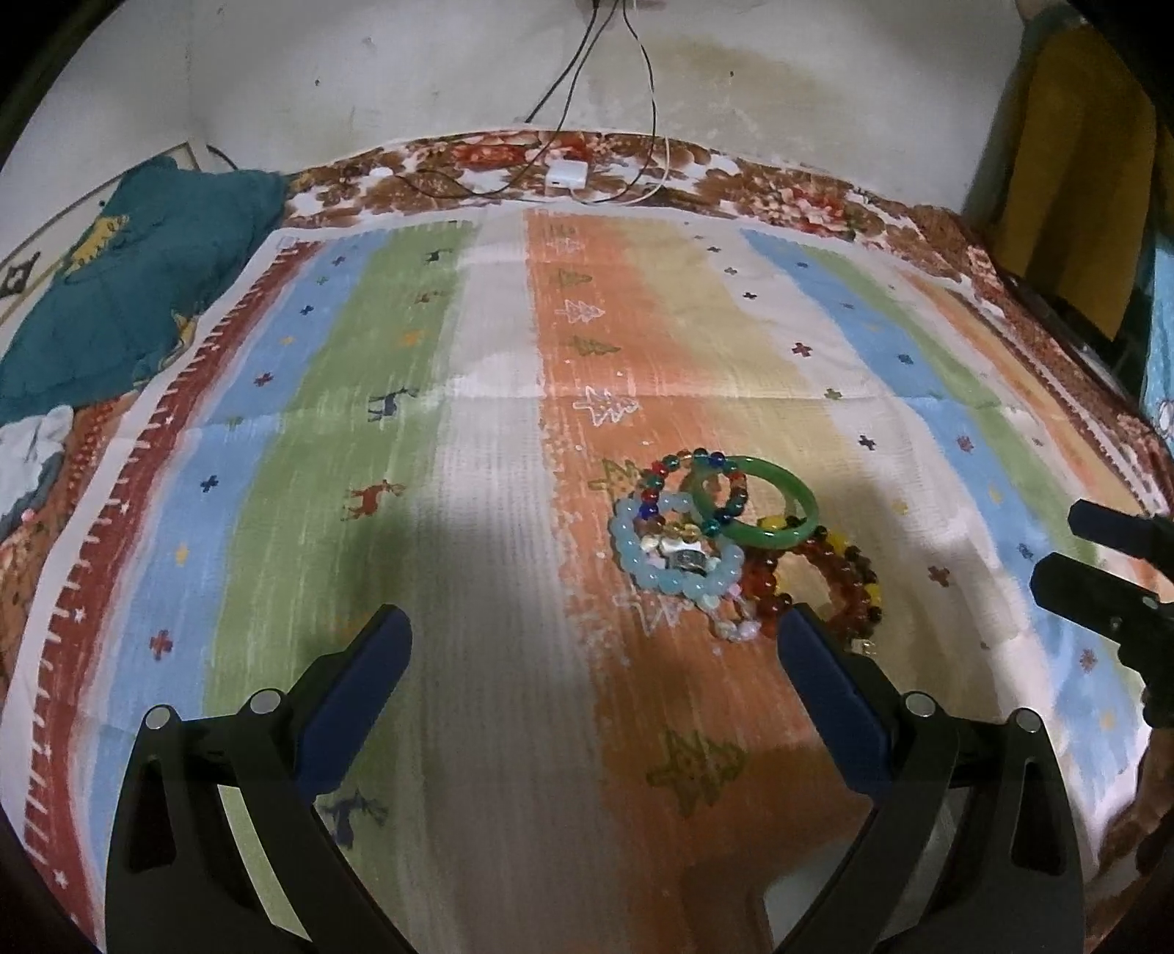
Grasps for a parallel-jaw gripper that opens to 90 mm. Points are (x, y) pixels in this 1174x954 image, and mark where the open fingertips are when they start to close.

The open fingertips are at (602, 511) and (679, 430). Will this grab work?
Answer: No

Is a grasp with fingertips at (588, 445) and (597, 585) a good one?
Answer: No

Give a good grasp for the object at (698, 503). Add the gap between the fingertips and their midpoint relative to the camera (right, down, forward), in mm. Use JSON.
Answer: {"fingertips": [[715, 444], [748, 571]], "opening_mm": 86, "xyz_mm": [73, 9, 236]}

